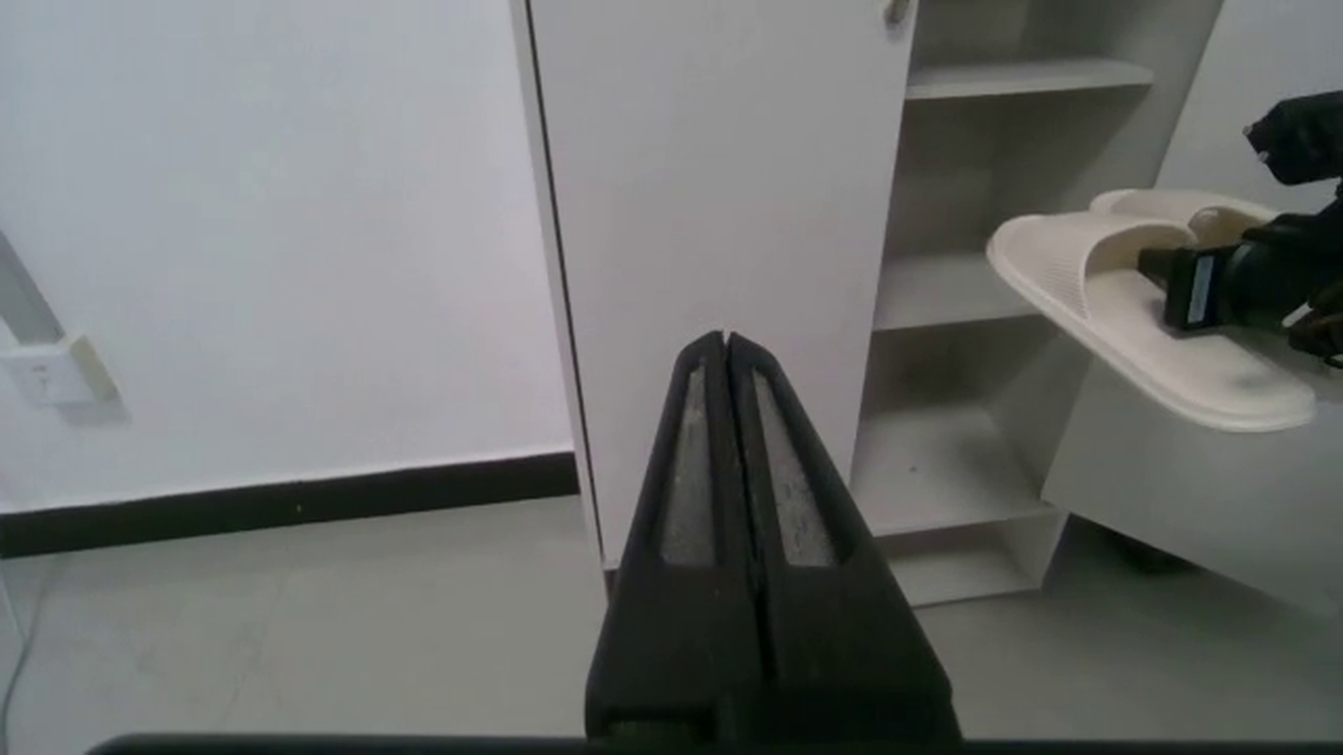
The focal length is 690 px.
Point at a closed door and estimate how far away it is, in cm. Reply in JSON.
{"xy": [714, 189], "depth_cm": 42.6}
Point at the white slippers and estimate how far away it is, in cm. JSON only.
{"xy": [1136, 284], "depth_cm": 35.1}
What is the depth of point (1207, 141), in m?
0.447
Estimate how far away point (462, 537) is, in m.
0.777
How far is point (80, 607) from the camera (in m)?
0.728
